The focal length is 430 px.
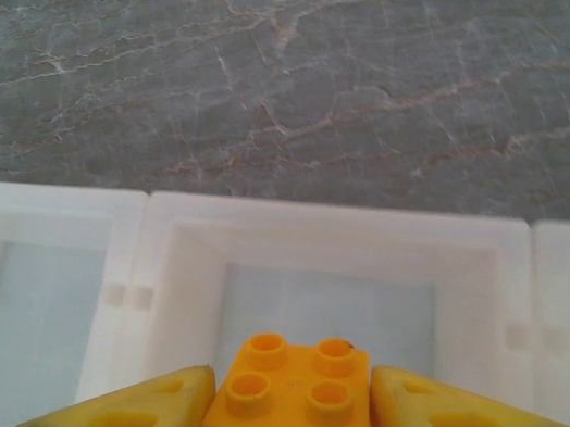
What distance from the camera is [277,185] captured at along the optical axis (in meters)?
0.222

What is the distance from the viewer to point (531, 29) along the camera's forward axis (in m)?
0.233

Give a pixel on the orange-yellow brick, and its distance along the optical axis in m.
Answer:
(288, 404), 0.080 m

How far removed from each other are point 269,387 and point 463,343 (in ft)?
0.316

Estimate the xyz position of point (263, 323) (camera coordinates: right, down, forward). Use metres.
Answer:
(-0.010, 0.052, 0.199)

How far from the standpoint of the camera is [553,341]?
0.115 meters

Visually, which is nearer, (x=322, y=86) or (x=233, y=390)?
(x=233, y=390)

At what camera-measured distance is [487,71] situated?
228 millimetres

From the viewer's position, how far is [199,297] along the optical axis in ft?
0.552

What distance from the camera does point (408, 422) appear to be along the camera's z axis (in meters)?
0.066

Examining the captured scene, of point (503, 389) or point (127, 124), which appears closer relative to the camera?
point (503, 389)

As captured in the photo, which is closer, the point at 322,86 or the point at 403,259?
the point at 403,259

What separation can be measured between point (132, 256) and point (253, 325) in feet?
0.268

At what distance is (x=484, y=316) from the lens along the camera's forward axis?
129mm

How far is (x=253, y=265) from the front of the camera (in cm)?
20.6

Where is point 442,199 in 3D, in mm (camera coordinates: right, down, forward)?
(79, -7, 211)

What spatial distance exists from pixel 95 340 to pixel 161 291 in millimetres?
25

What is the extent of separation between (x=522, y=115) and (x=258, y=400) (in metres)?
0.210
